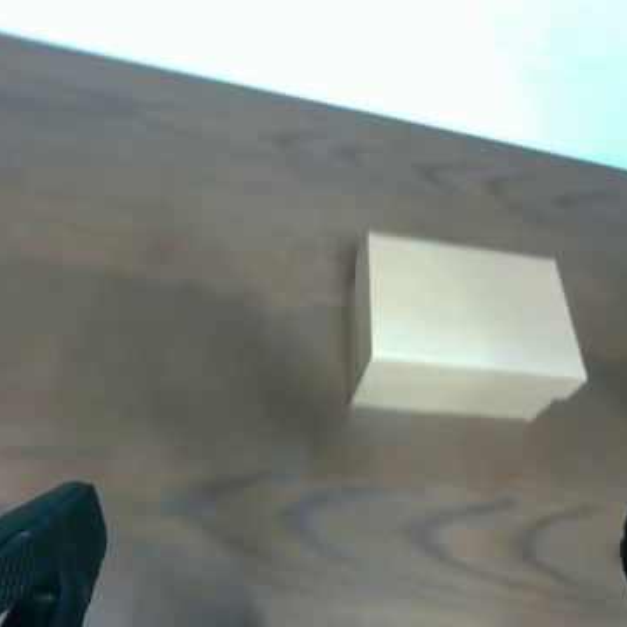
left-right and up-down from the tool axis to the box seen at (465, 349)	right 9 centimetres, down 17 centimetres
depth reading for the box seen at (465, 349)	48 centimetres
